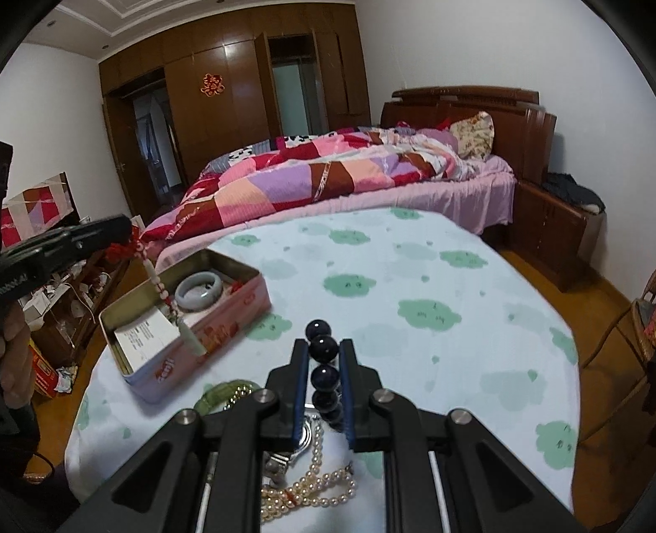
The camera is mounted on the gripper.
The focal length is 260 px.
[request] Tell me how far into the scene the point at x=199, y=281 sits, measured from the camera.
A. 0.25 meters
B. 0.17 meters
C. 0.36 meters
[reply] C
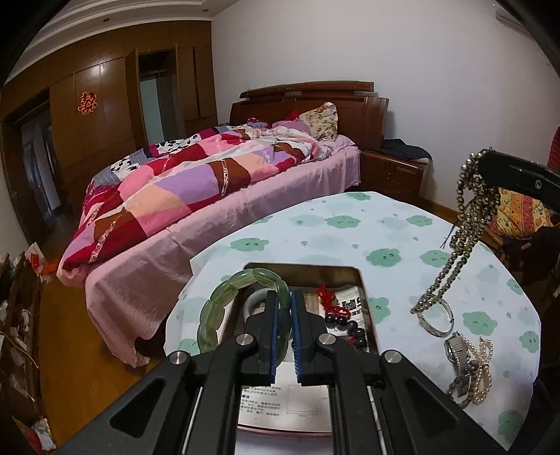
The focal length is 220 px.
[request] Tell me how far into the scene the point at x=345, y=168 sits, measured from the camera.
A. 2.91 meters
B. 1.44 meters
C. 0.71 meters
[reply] B
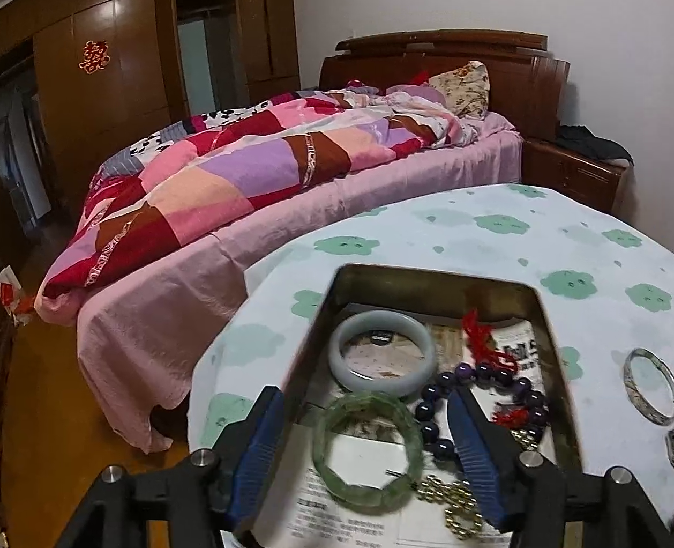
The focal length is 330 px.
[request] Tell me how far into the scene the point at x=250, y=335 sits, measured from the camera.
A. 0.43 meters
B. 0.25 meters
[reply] B
